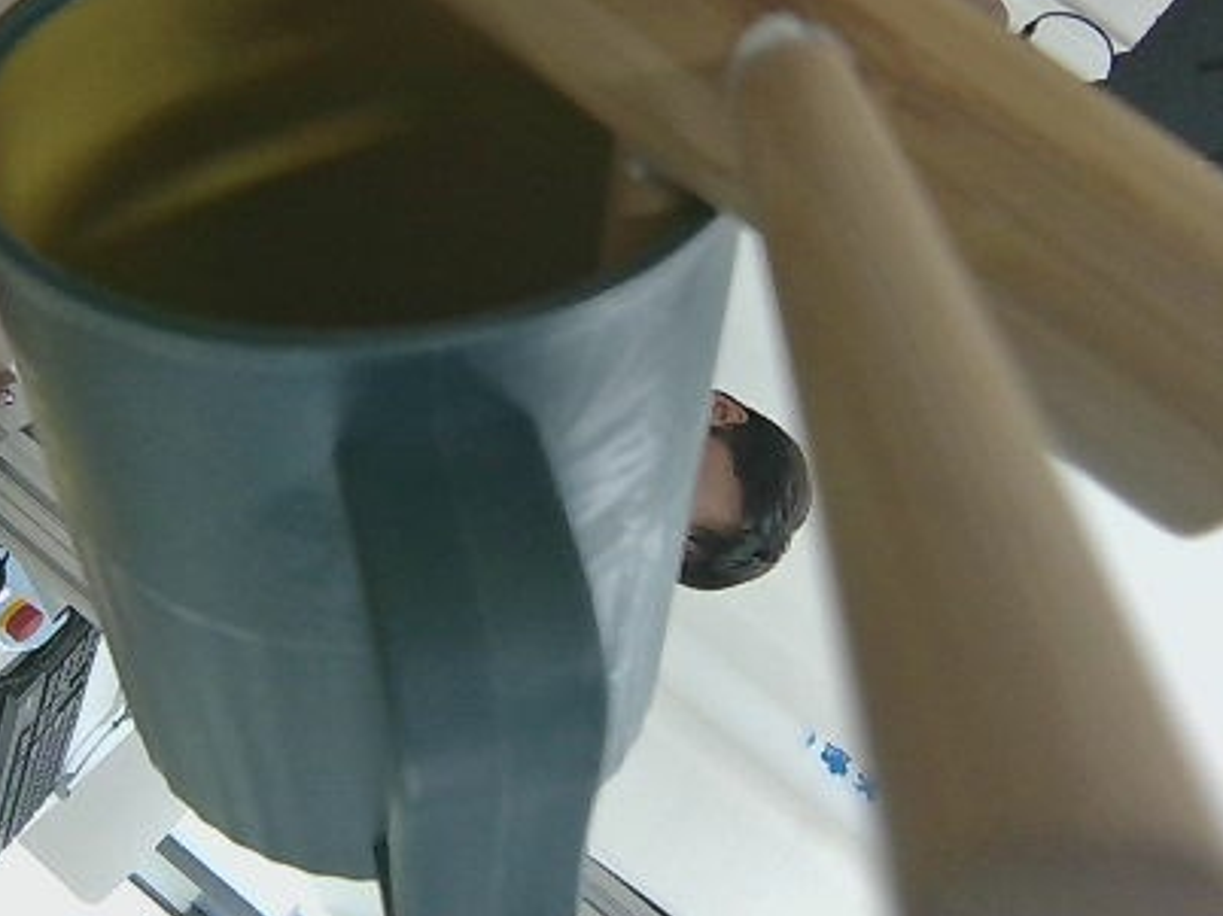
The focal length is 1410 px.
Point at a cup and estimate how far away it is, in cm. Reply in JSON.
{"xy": [369, 421], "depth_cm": 10.8}
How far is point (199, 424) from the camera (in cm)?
11.1
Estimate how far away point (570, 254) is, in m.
0.17
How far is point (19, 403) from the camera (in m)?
0.61
